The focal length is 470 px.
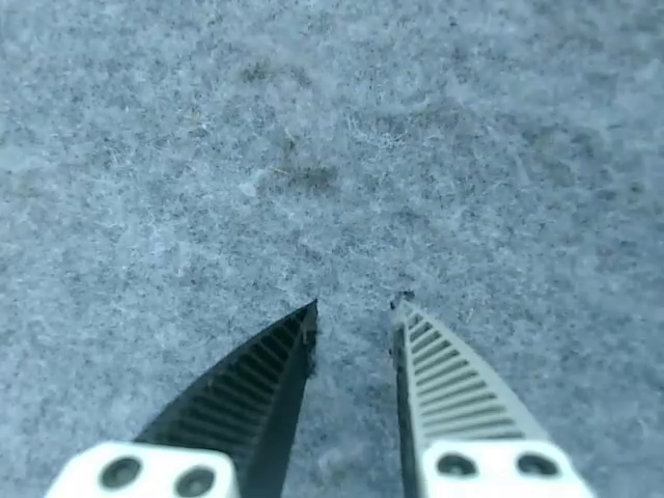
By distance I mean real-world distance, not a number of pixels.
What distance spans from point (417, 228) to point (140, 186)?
0.082 metres

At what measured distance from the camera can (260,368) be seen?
0.105m

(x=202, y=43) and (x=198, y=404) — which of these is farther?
(x=202, y=43)

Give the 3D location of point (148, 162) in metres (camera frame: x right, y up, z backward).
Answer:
(-0.054, 0.025, -0.138)

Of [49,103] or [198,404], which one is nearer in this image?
[198,404]

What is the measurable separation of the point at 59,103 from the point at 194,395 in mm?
104

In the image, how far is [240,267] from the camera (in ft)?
0.441

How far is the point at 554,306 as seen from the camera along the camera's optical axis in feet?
0.407

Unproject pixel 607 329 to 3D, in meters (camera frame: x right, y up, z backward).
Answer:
(0.072, -0.021, -0.122)

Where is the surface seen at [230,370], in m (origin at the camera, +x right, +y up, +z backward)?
(-0.022, -0.026, -0.101)

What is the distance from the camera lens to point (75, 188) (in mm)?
141

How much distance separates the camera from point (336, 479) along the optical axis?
0.130 meters

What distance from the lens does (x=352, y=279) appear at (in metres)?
0.130

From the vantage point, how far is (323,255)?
0.131m

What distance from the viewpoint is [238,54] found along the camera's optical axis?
13.5 cm

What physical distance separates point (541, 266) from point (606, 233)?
1.8 centimetres

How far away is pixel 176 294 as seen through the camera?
0.448 feet

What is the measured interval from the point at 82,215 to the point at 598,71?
5.91 inches

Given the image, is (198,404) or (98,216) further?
(98,216)

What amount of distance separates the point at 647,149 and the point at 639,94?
1.5 centimetres

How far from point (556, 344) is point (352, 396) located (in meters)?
0.056
